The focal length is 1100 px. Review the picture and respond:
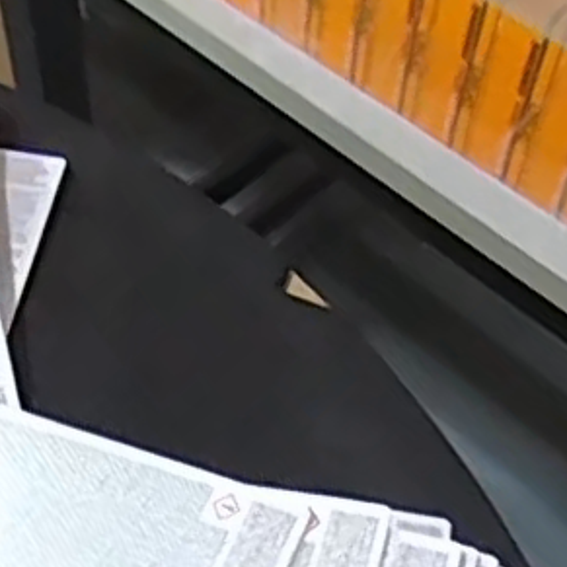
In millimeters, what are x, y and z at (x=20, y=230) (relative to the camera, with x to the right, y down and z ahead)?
(-146, -29, 610)

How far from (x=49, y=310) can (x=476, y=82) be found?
10.50 inches

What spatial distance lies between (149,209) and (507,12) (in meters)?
0.224

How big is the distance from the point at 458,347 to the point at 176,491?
3.274ft

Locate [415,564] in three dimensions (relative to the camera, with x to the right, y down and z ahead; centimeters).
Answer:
(5.5, 11.6, 46.0)

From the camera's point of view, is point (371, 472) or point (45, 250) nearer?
point (371, 472)

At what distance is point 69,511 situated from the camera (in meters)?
0.494

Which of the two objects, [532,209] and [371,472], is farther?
[532,209]

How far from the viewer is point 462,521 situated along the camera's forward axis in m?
0.539

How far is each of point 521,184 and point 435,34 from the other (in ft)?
0.333

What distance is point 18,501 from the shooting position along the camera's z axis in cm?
50.2

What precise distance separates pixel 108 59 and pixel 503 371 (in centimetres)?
68.9

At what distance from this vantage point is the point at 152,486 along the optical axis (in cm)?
49.1

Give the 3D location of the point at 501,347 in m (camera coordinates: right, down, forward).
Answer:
(0.275, 0.081, 1.398)

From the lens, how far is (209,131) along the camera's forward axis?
1.526 meters

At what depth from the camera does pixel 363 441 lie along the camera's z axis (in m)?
0.544

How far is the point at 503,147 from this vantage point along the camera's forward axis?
63.7 cm

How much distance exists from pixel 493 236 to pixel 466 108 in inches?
3.00

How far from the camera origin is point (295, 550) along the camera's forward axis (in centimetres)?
46.6

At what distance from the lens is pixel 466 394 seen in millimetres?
1487
